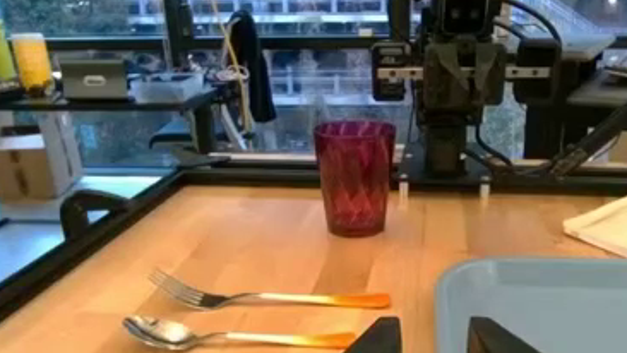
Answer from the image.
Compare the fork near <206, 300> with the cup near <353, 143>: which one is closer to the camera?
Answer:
The fork.
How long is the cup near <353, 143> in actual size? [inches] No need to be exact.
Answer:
5 inches.
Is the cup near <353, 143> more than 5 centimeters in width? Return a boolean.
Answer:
True
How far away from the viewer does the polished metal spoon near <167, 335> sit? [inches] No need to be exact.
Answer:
16 inches.
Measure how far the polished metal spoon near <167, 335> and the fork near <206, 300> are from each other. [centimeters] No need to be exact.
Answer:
7 centimeters.
